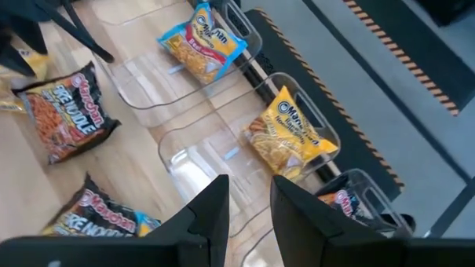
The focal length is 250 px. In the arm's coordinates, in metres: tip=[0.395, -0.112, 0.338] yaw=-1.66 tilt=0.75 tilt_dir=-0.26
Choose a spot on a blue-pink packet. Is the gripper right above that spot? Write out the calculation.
Blue-pink packet: pixel (204, 42)
Where the gripper would land: (202, 230)
Offset right in the image ≈ -0.015 m
Offset up in the image ≈ 0.325 m
Image right, in the arm's axes = (cos(yaw), sin(yaw)) = (cos(-1.66), sin(-1.66)) = (-0.089, -0.996)
Image up, in the arm's axes = (-sin(yaw), cos(yaw)) = (0.996, -0.089)
Move = offset right × image right + offset up × image up = -0.015 × (-0.089, -0.996) + 0.325 × (0.996, -0.089) = (0.325, -0.014) m
Target = tip + move = (0.395, -0.112) + (0.325, -0.014) = (0.720, -0.126) m
Distance to move = √(0.325² + (-0.014)²) = 0.325 m
Lined up (within 0.02 m)? 0.325 ≥ 0.02, so no
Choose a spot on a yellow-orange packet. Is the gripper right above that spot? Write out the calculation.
Yellow-orange packet: pixel (290, 137)
Where the gripper would land: (202, 230)
Offset right in the image ≈ 0.139 m
Offset up in the image ≈ 0.149 m
Image right, in the arm's axes = (cos(yaw), sin(yaw)) = (cos(-1.66), sin(-1.66)) = (-0.089, -0.996)
Image up, in the arm's axes = (-sin(yaw), cos(yaw)) = (0.996, -0.089)
Move = offset right × image right + offset up × image up = 0.139 × (-0.089, -0.996) + 0.149 × (0.996, -0.089) = (0.136, -0.152) m
Target = tip + move = (0.395, -0.112) + (0.136, -0.152) = (0.531, -0.264) m
Distance to move = √(0.136² + (-0.152)²) = 0.204 m
Lined up (within 0.02 m)? 0.204 ≥ 0.02, so no
